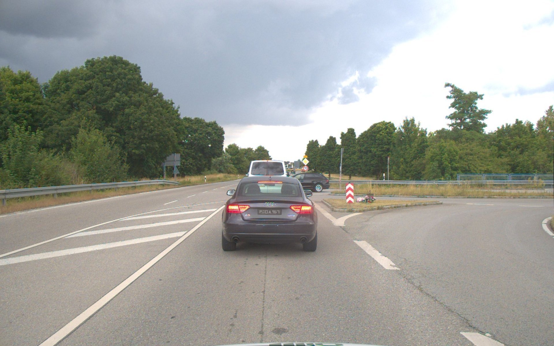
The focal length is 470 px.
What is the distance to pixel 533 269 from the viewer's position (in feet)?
24.6

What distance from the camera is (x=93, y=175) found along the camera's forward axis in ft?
99.4

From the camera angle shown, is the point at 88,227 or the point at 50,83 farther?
the point at 50,83

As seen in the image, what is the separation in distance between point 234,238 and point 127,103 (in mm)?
37937

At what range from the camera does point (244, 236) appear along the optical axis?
26.2 feet

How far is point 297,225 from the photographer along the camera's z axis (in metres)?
7.98

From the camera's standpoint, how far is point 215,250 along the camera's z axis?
9.07 metres

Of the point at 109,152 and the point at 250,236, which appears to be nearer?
the point at 250,236

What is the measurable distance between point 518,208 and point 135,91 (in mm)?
37169

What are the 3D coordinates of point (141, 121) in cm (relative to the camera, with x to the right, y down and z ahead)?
(-1258, -417, 4196)

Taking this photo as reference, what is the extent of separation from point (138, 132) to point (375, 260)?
3691cm

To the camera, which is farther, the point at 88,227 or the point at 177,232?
the point at 88,227

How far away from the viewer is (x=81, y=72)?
50.4m

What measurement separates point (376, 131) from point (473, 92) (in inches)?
898

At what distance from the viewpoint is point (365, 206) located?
60.6 feet

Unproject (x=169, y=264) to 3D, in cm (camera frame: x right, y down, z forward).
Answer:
(-183, 147, 760)

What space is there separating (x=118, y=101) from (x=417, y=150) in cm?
3340

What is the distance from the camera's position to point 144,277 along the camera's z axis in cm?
669

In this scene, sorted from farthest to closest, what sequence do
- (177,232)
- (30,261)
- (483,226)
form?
(483,226), (177,232), (30,261)

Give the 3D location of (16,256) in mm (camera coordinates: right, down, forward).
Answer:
(-4672, 1452, 8193)

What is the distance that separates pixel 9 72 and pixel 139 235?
4515 cm

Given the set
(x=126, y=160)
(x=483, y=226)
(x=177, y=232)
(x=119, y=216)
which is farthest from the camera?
(x=126, y=160)

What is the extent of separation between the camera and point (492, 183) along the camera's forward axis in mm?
39809
